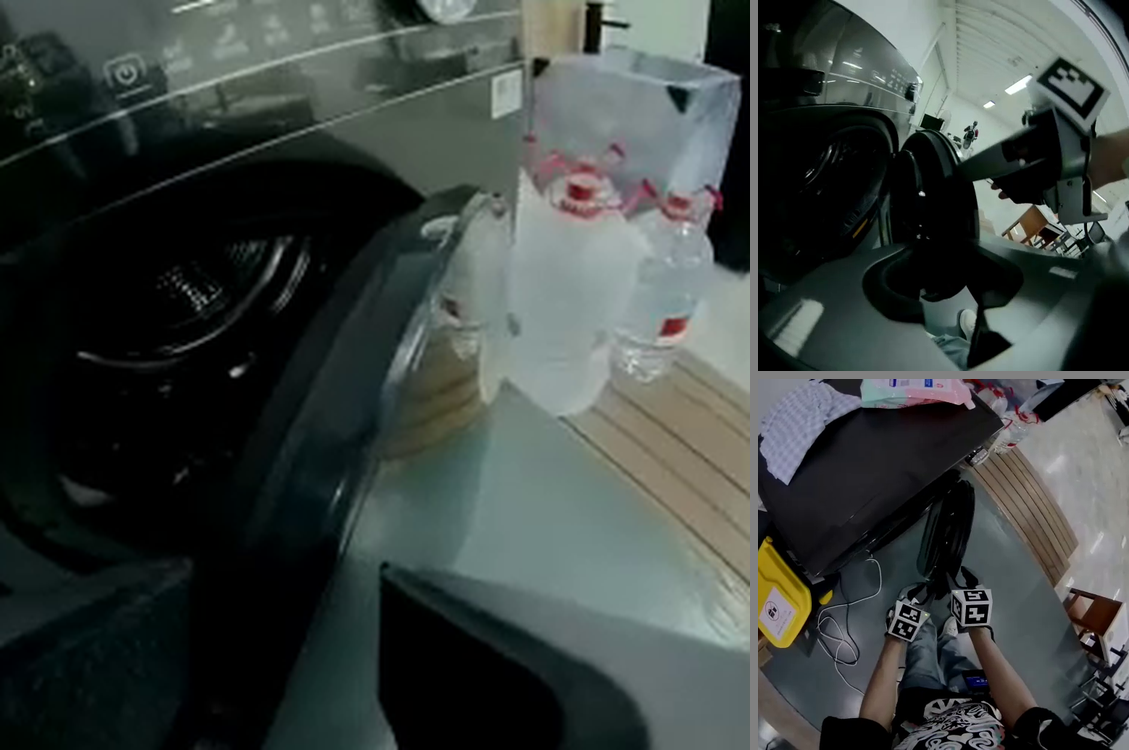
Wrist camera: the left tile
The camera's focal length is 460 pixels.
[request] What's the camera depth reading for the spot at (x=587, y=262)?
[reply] about 803 mm
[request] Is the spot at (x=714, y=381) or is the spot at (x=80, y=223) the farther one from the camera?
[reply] the spot at (x=714, y=381)
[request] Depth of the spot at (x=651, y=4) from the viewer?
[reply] about 1572 mm
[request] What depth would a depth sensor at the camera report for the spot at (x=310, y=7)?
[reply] about 198 mm
